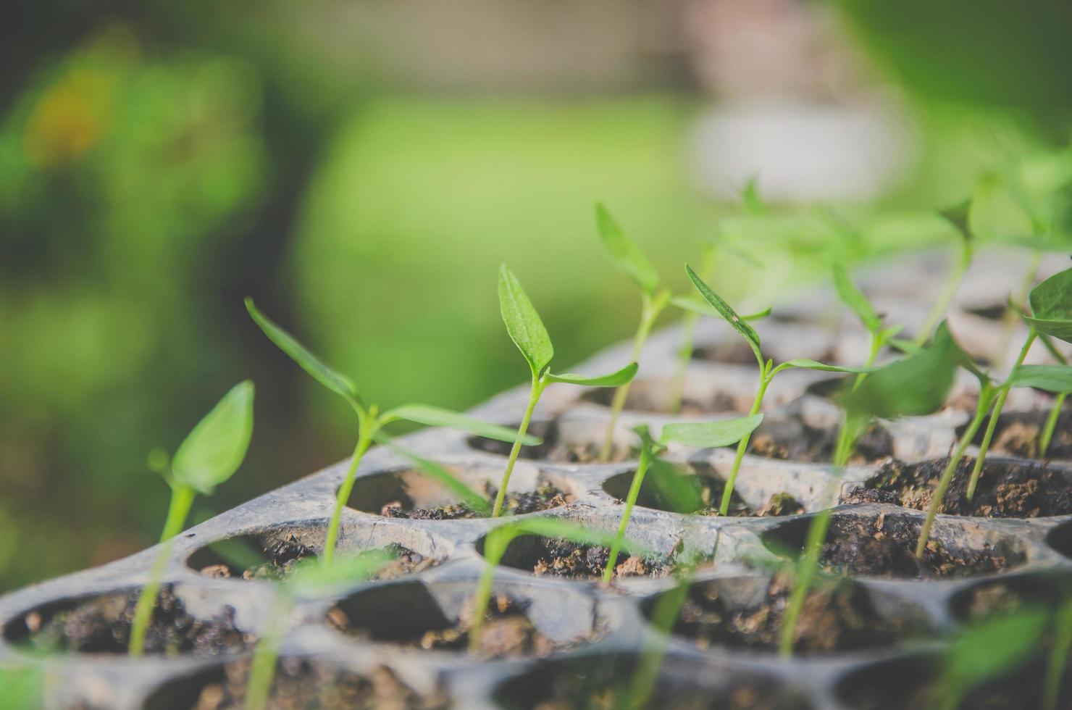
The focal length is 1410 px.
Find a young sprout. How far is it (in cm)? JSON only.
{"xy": [860, 408], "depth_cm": 22.4}
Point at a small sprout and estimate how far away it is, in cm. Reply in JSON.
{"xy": [368, 416], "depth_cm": 24.7}
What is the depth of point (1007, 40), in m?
0.455
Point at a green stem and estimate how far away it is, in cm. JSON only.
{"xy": [623, 390], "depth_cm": 34.7}
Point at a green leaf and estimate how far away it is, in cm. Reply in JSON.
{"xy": [453, 422], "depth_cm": 23.6}
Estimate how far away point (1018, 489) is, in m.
0.308
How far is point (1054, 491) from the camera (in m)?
0.308
